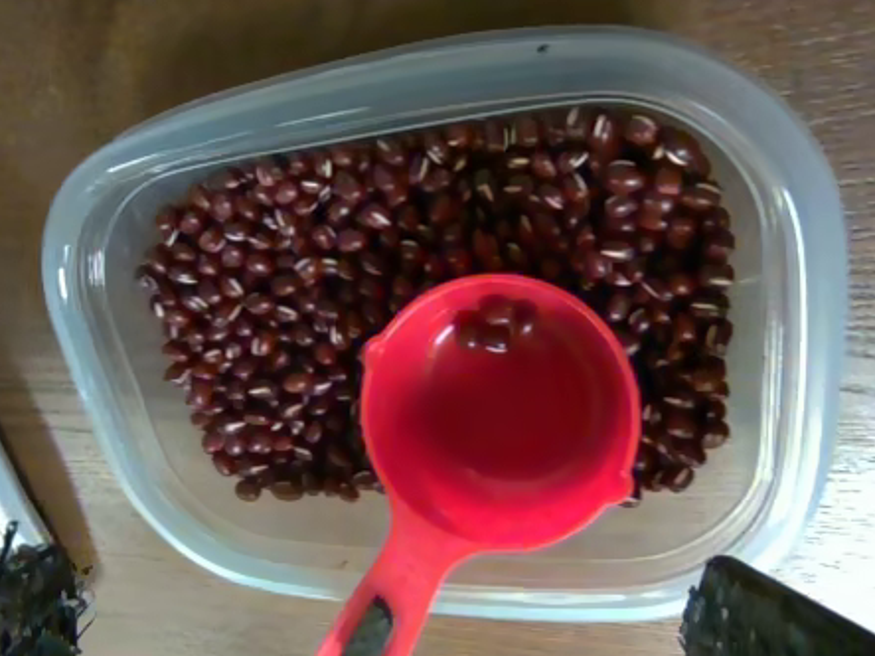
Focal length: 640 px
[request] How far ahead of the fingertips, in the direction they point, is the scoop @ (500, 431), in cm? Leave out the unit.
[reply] 5.6
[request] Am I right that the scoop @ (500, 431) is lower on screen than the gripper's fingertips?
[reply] nope
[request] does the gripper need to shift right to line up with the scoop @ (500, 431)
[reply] yep
